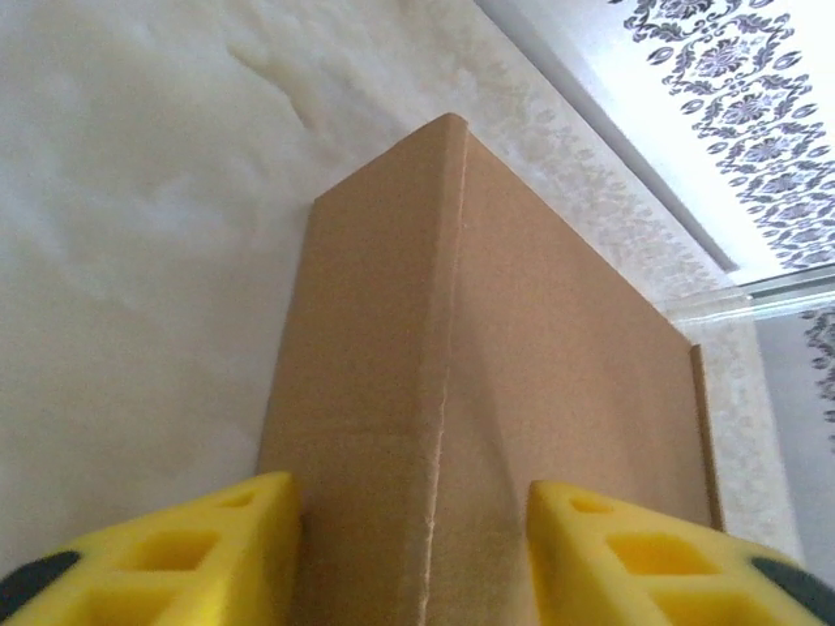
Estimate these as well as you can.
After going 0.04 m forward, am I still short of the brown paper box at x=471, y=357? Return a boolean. False
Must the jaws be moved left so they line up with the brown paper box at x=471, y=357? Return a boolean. False
